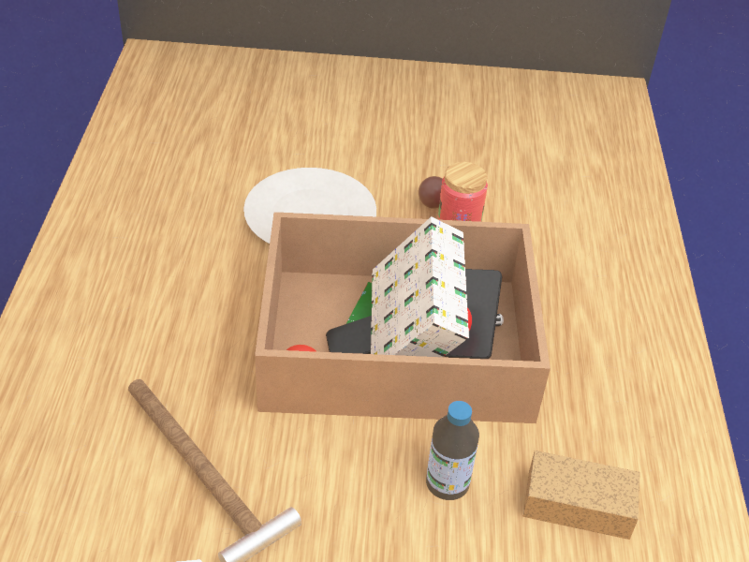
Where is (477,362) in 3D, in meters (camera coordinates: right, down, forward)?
(0.140, 0.111, 1.378)

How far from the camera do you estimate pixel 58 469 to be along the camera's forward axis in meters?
1.363

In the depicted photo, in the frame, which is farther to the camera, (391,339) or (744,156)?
(744,156)

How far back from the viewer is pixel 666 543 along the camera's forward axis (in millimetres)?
1328

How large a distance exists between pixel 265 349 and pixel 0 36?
8.095 feet

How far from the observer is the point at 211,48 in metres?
2.140

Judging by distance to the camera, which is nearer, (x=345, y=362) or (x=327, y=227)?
(x=345, y=362)

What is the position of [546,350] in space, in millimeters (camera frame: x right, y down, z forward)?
(237, 96, 1401)

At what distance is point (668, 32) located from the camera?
3628 mm

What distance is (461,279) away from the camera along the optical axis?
1.442m

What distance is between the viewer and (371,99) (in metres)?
2.032

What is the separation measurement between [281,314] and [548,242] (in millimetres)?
487

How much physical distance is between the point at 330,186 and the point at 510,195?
325mm

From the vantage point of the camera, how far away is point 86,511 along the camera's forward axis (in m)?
1.319

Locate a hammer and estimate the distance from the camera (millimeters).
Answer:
(216, 484), 1329 millimeters

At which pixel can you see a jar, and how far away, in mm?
(462, 193), 1643 mm

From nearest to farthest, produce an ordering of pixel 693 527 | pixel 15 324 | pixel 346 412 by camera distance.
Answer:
pixel 693 527, pixel 346 412, pixel 15 324

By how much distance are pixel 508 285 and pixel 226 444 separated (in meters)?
0.542

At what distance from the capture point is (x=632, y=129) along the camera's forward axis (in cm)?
200.2
